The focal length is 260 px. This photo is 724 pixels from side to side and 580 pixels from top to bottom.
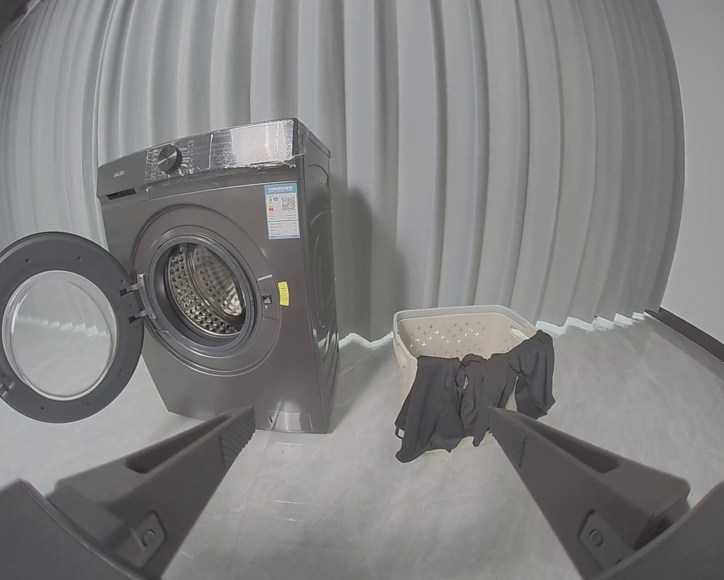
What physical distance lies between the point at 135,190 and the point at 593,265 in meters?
1.922

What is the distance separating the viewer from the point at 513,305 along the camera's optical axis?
3.947 feet

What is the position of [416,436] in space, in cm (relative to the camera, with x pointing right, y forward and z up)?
(12.3, 53.3, -33.4)

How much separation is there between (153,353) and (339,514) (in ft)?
2.259

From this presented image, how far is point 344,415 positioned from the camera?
81.6 cm

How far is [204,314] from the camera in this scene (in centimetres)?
71.8

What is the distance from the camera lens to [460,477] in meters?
0.573

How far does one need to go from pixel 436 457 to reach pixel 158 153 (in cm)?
105.6

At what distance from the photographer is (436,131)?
0.866 m

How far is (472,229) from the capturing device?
1.007 meters

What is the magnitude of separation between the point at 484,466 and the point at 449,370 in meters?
0.372

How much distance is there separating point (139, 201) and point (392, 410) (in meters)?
0.959

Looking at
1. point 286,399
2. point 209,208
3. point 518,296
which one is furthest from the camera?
point 518,296

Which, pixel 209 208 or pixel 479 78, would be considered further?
pixel 479 78

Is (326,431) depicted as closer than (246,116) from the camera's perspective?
Yes

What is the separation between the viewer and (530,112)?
2.862 ft

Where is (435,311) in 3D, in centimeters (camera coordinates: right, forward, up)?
(22.2, 76.5, -6.6)

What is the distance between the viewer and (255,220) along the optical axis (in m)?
0.496

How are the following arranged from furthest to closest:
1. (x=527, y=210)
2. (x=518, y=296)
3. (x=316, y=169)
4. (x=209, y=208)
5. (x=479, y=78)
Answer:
1. (x=518, y=296)
2. (x=527, y=210)
3. (x=479, y=78)
4. (x=316, y=169)
5. (x=209, y=208)

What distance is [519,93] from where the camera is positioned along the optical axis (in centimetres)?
79.4

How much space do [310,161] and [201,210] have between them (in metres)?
0.268

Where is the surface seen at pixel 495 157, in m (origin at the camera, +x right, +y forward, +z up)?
(0.577, 0.955, 0.571)

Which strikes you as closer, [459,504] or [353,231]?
[459,504]
